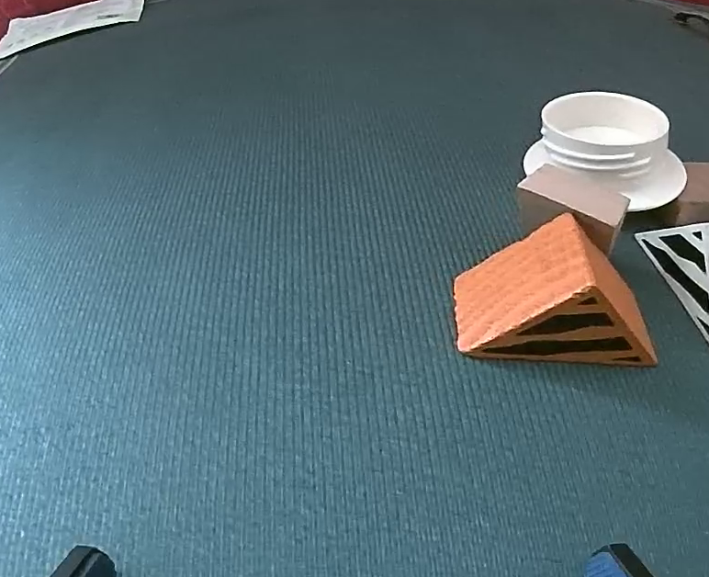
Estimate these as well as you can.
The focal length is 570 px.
Compute the depth of the spot at pixel (49, 561) in camera coordinates. Report lengths in inches. Reply in plain English.

The depth is 4.1 inches.

How far back is the spot at pixel (406, 7) relative to the spot at pixel (401, 371), as seen by the camera? Report lengths in inches. Reply in plain English.

9.4 inches, approximately.

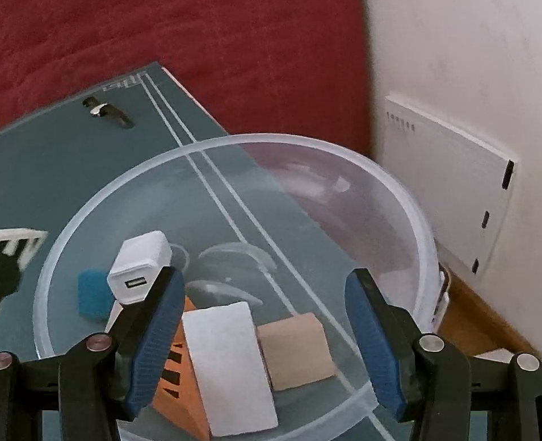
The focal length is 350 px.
Compute the depth of the spot at pixel (80, 215) in camera coordinates. Report lengths in inches. Reply in plain English.

The depth is 8.6 inches.

How far back is the spot at pixel (528, 182) relative to the spot at pixel (351, 341), as seen by the camera? Report lengths in inches. Reply in plain English.

14.6 inches, approximately.

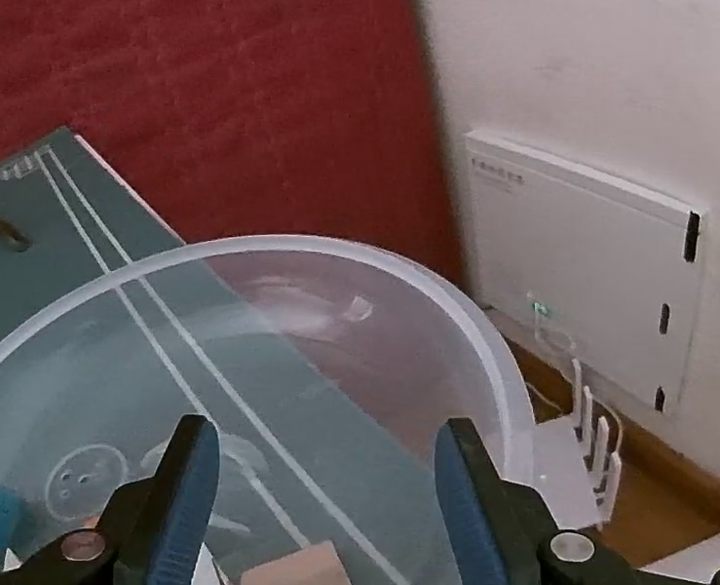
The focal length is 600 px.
Compute the depth of the spot at pixel (331, 423) in camera coordinates. Report lengths in inches. Reply in plain English.

The depth is 8.5 inches.

How far back is the spot at pixel (388, 109) relative to the spot at pixel (61, 560), as seen by the camera? Report lengths in inches. Reply in plain English.

30.6 inches, approximately.

